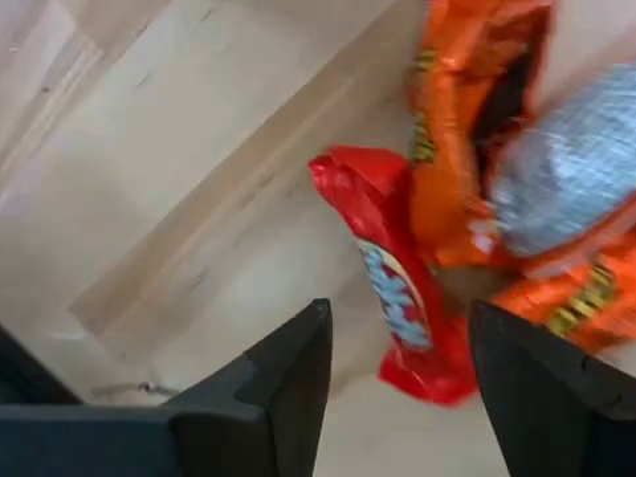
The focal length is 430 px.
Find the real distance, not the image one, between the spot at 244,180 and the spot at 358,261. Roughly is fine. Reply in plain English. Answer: I'd say 2 inches.
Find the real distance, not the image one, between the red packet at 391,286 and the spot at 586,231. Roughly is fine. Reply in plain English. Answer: I'd say 2 inches.
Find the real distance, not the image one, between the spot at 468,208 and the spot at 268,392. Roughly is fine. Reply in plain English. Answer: I'd say 3 inches.
